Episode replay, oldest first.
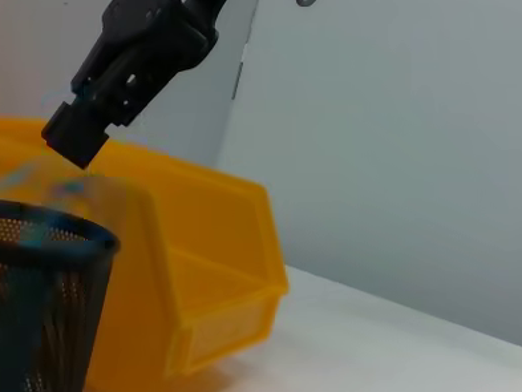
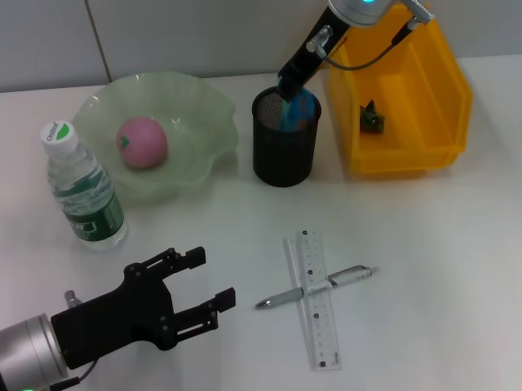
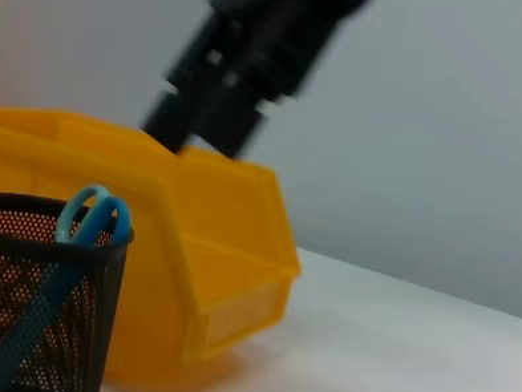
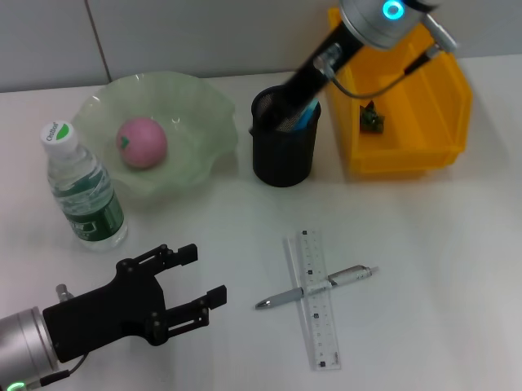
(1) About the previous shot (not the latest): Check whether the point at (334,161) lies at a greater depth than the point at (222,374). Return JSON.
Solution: {"answer": true}
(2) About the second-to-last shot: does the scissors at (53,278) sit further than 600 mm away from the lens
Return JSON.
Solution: {"answer": false}
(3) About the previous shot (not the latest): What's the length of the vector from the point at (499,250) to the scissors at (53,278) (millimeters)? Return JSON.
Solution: {"answer_mm": 677}
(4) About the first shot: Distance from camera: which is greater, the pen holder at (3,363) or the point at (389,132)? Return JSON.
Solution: {"answer": "point at (389,132)"}
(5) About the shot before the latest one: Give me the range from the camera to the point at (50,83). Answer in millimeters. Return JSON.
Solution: {"answer_mm": 632}
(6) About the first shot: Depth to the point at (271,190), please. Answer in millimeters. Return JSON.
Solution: {"answer_mm": 937}
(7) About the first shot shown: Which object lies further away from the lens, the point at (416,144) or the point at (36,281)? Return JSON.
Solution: {"answer": "point at (416,144)"}
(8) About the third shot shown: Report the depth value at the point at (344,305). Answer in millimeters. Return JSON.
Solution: {"answer_mm": 703}
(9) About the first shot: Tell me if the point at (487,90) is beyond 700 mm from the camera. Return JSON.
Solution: {"answer": true}
